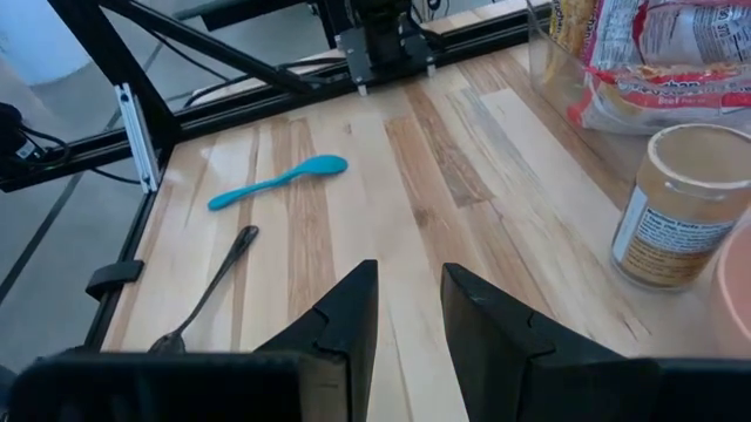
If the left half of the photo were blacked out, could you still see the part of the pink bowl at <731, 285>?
yes
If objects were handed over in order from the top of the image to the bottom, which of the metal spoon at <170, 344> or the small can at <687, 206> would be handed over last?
the metal spoon
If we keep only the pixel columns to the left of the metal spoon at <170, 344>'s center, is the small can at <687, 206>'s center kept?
no
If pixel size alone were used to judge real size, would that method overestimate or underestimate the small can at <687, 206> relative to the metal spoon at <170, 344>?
overestimate
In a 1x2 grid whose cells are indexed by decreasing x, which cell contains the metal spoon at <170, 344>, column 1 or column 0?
column 1
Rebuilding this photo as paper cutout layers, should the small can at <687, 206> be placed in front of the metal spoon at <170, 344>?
yes
